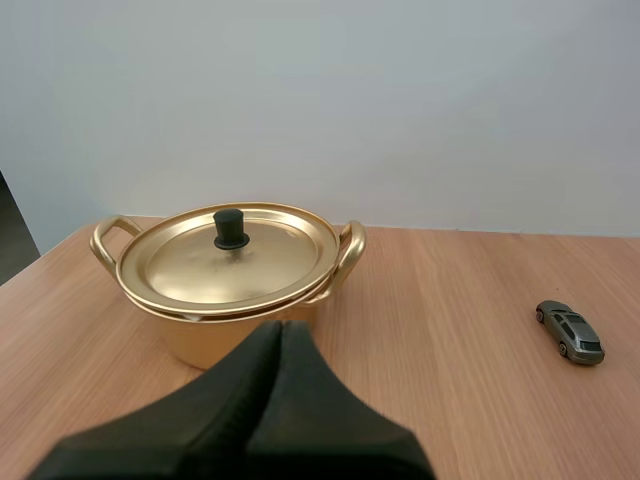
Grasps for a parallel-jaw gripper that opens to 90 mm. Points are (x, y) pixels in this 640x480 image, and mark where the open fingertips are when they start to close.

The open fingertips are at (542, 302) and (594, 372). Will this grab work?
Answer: Yes

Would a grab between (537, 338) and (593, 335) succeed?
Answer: Yes

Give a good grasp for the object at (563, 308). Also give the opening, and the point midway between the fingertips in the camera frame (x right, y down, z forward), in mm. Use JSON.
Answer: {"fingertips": [[519, 331], [609, 337]], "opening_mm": 72, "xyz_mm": [197, 79, 320]}

